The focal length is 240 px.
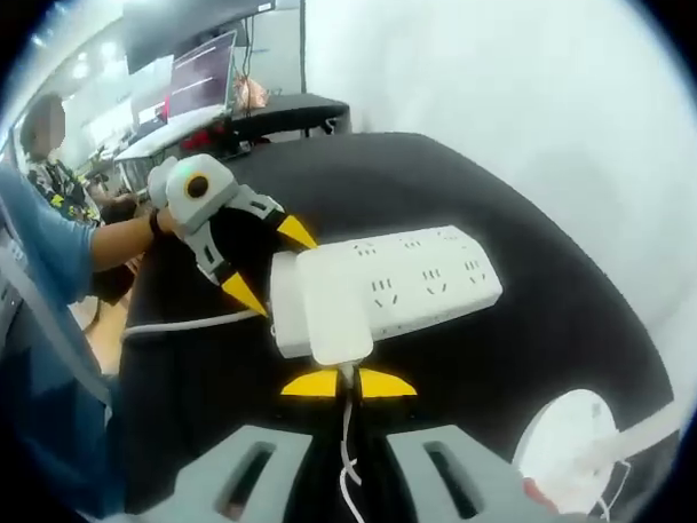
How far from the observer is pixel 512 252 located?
274 millimetres

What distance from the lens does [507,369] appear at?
6.46 inches

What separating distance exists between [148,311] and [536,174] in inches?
26.50

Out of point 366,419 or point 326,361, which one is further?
point 326,361

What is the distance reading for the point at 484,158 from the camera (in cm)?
49.6

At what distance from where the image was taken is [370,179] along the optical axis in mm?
404

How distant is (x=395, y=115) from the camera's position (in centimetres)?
80.4

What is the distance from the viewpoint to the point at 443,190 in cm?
38.4

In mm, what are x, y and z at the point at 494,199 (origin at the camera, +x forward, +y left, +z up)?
(378, -268, 113)

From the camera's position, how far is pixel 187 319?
19.8 cm

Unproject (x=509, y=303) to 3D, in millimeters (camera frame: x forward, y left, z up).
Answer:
(214, -171, -45)

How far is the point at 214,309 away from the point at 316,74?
2077 mm

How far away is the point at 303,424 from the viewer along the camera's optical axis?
0.062 meters

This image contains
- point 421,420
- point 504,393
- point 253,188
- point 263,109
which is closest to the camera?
point 421,420

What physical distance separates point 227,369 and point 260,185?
31.6cm

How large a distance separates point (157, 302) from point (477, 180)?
57.5cm

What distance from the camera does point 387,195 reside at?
363 millimetres

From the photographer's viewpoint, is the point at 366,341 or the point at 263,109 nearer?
the point at 366,341

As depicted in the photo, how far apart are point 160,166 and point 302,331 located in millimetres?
226

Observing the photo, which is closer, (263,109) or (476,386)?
(476,386)

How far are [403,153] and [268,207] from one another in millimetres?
400

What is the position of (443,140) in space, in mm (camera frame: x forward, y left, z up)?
(617, -281, 359)

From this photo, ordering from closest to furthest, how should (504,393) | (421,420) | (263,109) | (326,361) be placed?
1. (421,420)
2. (326,361)
3. (504,393)
4. (263,109)
